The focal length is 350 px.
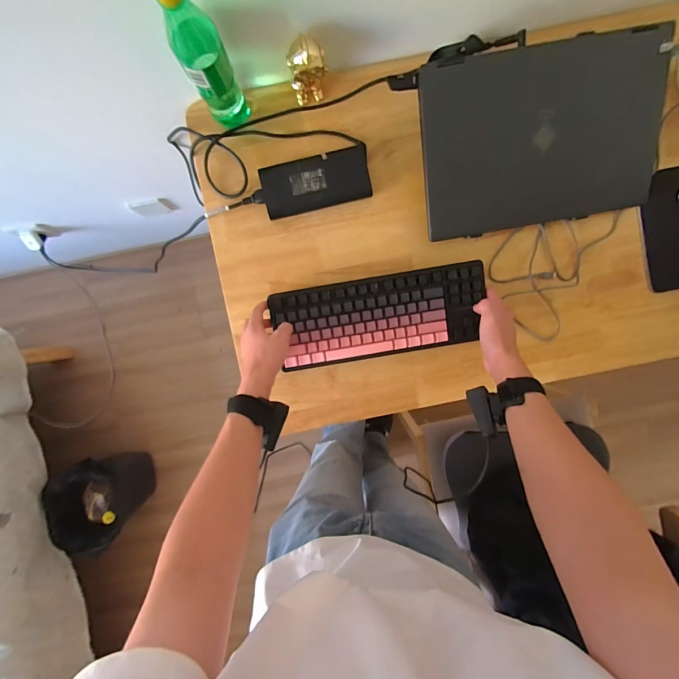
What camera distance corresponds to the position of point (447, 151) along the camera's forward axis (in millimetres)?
658

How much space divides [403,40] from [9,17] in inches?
45.75

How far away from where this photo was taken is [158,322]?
1343 mm

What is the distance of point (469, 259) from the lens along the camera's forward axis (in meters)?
0.603

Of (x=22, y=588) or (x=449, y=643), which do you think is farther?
(x=22, y=588)

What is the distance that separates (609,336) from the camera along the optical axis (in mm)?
610

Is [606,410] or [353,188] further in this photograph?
[606,410]

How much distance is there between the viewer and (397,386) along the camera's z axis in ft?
2.033

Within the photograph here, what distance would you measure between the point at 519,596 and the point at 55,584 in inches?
49.68

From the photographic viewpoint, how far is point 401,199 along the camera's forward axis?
0.605m

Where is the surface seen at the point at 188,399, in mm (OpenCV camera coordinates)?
(-621, 245, 1428)

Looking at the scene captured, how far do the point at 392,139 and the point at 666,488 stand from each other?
191.1cm

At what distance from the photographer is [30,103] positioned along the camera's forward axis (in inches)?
46.21

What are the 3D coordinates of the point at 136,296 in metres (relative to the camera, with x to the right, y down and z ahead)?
(-0.750, -0.158, 1.283)

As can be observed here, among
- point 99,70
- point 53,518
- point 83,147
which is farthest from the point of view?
point 83,147

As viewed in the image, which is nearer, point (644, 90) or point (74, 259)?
point (644, 90)

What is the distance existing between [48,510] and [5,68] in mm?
1361

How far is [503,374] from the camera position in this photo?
1.537 feet

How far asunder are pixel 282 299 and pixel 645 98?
0.609 metres

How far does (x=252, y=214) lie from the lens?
23.64 inches

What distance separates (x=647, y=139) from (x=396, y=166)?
0.373m

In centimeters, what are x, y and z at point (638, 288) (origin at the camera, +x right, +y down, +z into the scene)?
(52.2, -8.8, 60.6)

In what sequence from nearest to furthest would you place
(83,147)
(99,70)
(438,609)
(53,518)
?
(438,609), (53,518), (99,70), (83,147)
